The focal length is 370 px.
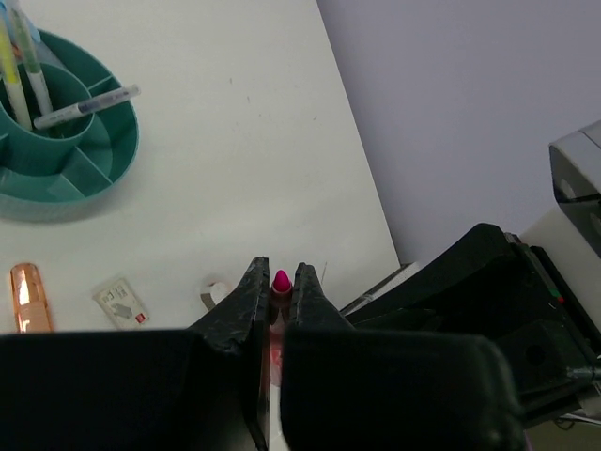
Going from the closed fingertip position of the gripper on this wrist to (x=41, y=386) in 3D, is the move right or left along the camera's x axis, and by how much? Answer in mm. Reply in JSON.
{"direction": "left", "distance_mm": 16}

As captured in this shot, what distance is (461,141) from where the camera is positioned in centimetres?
67.6

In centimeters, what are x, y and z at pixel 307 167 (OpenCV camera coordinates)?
(1.2, -10.5, 63.4)

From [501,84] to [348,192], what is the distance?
1.028 ft

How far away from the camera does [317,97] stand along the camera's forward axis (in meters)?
0.69

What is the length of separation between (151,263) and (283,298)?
1.183 ft

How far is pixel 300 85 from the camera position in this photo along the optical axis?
2.174 ft

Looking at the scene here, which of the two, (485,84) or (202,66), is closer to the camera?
(202,66)

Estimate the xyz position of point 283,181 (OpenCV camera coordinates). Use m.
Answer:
(-0.028, -0.075, 0.587)

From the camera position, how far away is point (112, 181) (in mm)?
326

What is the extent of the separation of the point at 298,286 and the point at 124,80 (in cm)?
43.3

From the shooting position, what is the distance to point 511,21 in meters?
0.58

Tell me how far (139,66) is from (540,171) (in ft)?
2.06

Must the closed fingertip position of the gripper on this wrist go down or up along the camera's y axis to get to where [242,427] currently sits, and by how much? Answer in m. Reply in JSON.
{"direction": "down", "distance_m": 0.018}

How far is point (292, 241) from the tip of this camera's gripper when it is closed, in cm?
42.9

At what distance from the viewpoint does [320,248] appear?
24.38 inches

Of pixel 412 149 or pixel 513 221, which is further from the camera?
pixel 412 149

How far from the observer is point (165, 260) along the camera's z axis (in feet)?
1.42

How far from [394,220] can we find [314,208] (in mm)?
261

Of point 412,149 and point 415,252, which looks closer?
point 412,149

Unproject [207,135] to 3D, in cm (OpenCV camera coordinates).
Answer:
(-12.8, -12.7, 50.4)

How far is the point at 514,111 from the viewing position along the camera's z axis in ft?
2.00

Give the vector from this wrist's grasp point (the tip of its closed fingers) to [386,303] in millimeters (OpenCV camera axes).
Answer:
(48, 20, 32)

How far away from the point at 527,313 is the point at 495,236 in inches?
1.34

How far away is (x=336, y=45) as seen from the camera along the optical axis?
0.79 m

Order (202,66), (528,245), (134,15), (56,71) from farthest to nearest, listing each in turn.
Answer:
(202,66) → (134,15) → (56,71) → (528,245)

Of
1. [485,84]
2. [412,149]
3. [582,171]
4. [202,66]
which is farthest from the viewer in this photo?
[412,149]
